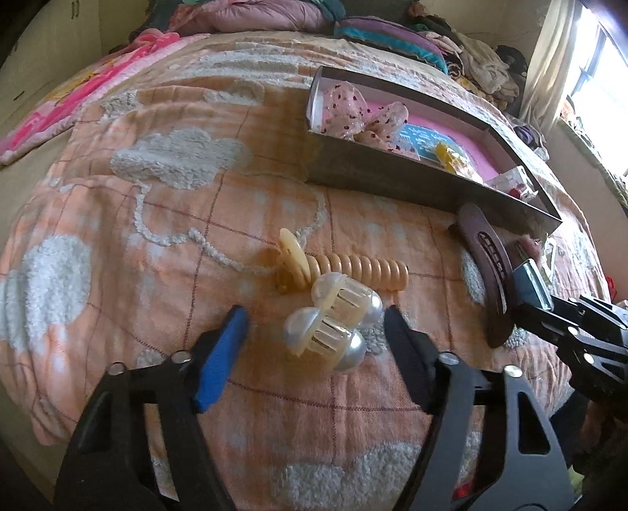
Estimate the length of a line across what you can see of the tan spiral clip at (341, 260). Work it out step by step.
True size: about 6.6 cm
Endpoints: (277, 260), (397, 260)
Apparent size = 397 - 277 = 120 px
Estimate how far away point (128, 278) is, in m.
0.109
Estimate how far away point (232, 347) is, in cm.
9.3
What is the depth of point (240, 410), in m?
0.093
